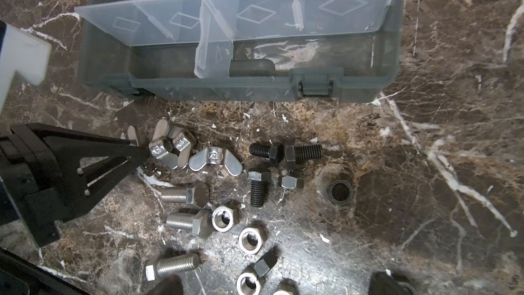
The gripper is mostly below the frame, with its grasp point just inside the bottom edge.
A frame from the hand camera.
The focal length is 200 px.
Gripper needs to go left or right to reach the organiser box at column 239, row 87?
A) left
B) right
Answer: A) left
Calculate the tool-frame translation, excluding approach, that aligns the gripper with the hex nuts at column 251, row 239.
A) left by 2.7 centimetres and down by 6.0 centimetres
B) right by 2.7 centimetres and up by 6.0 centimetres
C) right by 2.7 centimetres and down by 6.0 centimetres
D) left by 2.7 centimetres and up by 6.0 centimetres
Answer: A) left by 2.7 centimetres and down by 6.0 centimetres
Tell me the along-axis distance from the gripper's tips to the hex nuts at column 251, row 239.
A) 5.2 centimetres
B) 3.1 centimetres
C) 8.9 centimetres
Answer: C) 8.9 centimetres
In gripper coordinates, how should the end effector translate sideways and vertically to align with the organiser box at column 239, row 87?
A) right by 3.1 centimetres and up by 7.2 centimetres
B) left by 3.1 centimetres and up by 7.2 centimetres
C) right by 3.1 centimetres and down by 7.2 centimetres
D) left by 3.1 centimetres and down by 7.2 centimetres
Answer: B) left by 3.1 centimetres and up by 7.2 centimetres
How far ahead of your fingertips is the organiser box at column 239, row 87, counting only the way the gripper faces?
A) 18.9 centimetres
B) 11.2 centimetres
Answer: B) 11.2 centimetres
